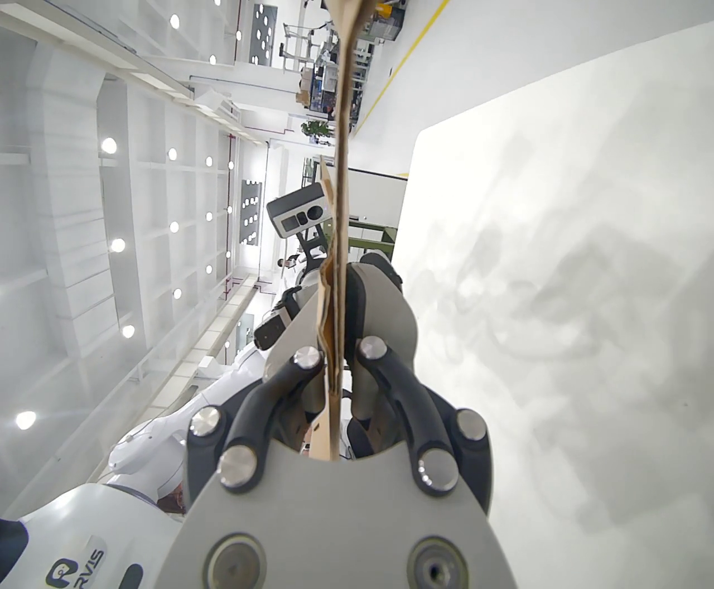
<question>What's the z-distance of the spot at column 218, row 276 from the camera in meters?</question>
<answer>6.81 m</answer>
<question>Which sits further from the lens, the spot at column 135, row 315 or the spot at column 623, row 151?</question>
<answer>the spot at column 135, row 315</answer>
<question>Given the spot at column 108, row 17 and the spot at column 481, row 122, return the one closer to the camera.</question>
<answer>the spot at column 481, row 122</answer>
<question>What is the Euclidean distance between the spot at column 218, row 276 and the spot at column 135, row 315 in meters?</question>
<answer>2.46 m</answer>
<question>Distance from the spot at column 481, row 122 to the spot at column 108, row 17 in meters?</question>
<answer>5.20 m</answer>
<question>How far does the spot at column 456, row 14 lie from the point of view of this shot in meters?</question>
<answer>1.78 m</answer>
